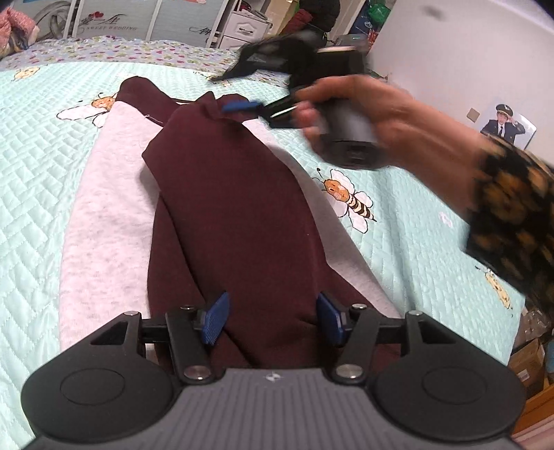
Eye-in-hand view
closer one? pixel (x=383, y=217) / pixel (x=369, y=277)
pixel (x=369, y=277)
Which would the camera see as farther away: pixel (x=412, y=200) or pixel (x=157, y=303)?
pixel (x=412, y=200)
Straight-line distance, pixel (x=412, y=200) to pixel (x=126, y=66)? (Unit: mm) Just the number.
775
